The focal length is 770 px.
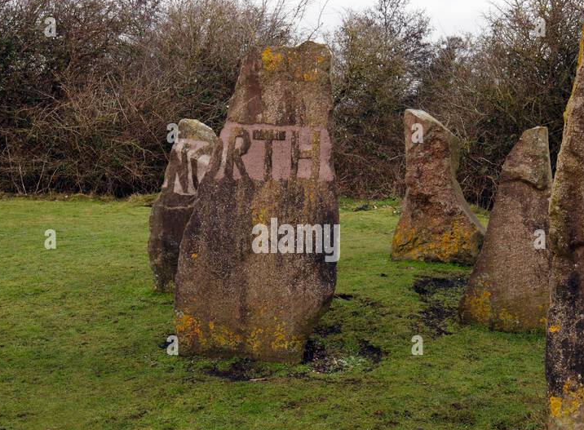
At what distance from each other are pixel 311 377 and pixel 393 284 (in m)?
2.94

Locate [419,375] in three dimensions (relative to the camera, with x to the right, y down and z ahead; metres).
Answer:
(0.98, 1.23, 5.80)

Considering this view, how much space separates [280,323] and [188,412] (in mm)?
1211

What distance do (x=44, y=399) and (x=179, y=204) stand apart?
10.4 feet

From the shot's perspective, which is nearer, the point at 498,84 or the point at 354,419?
the point at 354,419

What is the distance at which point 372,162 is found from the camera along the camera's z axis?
17239mm

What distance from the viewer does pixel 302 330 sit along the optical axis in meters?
6.03

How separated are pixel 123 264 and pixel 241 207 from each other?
12.4 ft

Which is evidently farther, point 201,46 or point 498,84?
point 201,46

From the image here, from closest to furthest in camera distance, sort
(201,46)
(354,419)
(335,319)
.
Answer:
(354,419) → (335,319) → (201,46)

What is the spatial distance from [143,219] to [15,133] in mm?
4716

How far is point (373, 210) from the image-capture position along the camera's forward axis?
14.6 metres

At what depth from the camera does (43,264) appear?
9209 millimetres

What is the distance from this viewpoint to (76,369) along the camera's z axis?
588 centimetres

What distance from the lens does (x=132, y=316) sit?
727cm

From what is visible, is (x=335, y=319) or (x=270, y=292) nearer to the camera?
(x=270, y=292)

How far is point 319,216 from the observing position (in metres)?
6.01

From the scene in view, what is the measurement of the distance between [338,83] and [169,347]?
41.8 ft

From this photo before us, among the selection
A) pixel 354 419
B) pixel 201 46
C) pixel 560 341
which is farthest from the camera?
pixel 201 46

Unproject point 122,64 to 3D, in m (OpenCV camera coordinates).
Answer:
(-3.86, -3.42, 17.85)

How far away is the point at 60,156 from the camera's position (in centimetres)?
1599

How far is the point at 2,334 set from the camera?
6633 millimetres

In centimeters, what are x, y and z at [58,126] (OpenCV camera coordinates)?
(-474, -179, 1577)
